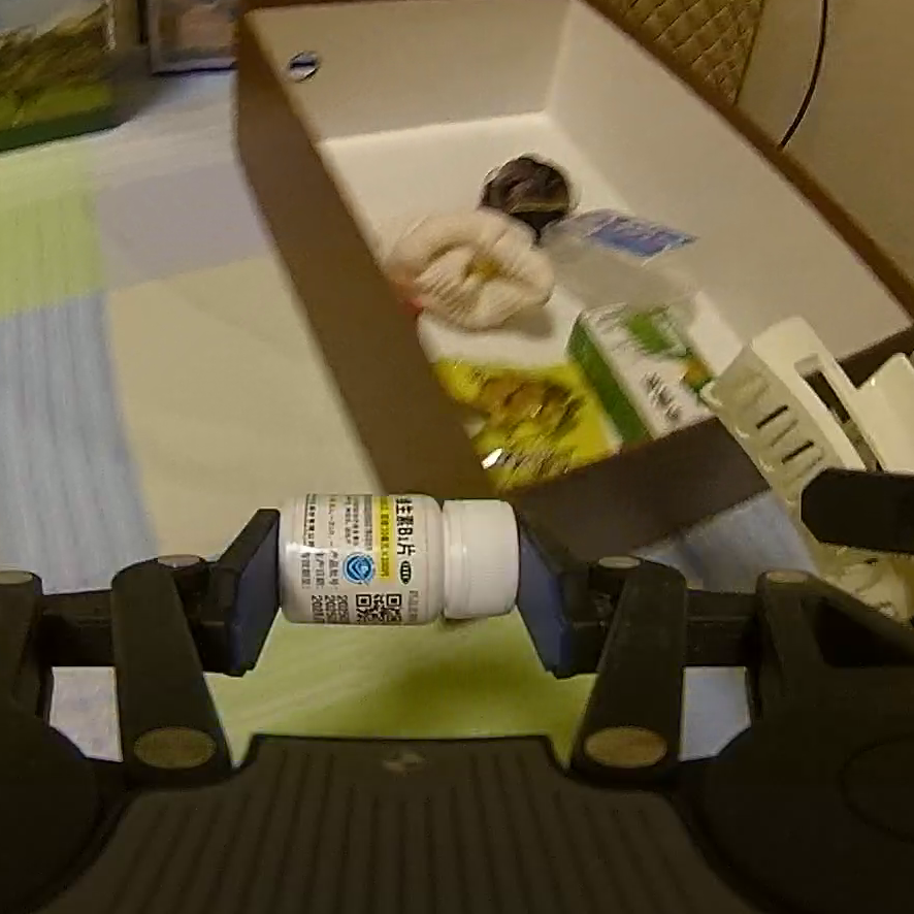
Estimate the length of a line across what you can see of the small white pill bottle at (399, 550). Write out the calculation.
Actual span: about 2.5 cm
Opposite edges: (399, 494), (399, 624)
Span in the image = 624 - 494 = 130 px
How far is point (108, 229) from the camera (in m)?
0.439
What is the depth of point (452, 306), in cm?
40.4
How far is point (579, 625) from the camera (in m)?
0.100
